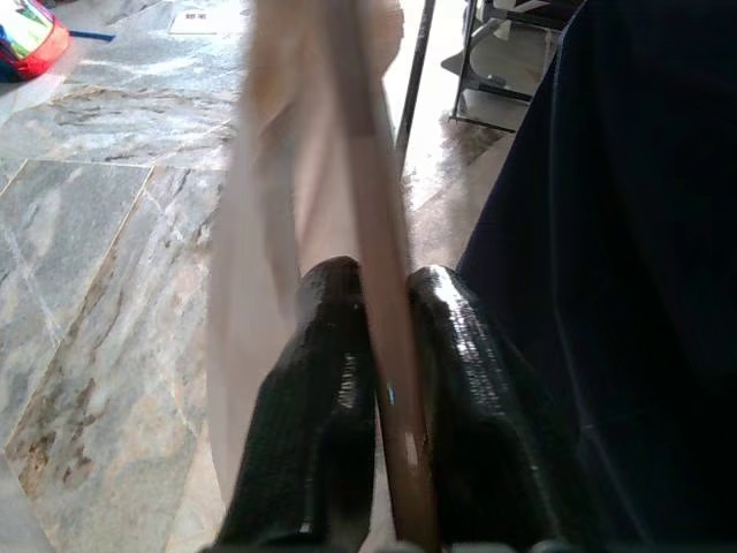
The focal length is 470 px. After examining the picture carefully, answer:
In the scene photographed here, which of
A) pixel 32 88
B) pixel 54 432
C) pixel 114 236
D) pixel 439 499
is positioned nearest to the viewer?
pixel 439 499

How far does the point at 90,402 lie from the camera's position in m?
0.795

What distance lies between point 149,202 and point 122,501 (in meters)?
0.613

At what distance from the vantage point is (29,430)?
770 mm

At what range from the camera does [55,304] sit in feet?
2.938

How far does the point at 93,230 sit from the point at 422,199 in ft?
2.326

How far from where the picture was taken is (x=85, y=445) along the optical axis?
757 mm

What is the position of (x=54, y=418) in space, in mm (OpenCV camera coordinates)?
(-517, 245, 780)

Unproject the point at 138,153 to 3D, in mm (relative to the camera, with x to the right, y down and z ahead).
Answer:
(-547, -283, 1128)

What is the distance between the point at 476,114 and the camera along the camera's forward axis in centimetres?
117.9

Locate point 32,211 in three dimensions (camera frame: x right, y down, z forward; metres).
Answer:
(-0.728, -0.131, 1.025)

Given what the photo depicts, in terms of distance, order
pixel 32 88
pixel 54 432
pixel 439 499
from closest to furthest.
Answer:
pixel 439 499, pixel 54 432, pixel 32 88

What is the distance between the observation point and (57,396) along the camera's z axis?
2.625ft

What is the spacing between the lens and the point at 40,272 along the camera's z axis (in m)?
0.936

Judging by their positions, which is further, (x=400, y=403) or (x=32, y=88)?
(x=32, y=88)

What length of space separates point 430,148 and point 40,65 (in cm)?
109.6

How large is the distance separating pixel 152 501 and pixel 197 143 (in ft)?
2.628

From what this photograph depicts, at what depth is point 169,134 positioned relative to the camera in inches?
46.05

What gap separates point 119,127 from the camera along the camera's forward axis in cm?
118.3

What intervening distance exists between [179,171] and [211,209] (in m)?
0.153

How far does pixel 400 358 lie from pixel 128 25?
5.738 ft

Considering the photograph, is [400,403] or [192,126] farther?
[192,126]

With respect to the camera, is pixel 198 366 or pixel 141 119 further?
pixel 141 119
